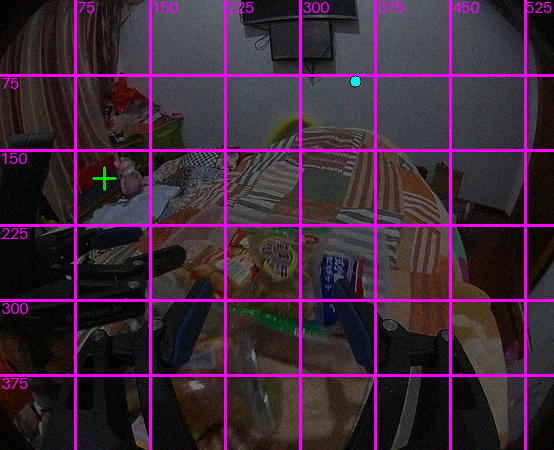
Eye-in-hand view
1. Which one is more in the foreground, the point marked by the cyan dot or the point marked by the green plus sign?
the point marked by the green plus sign
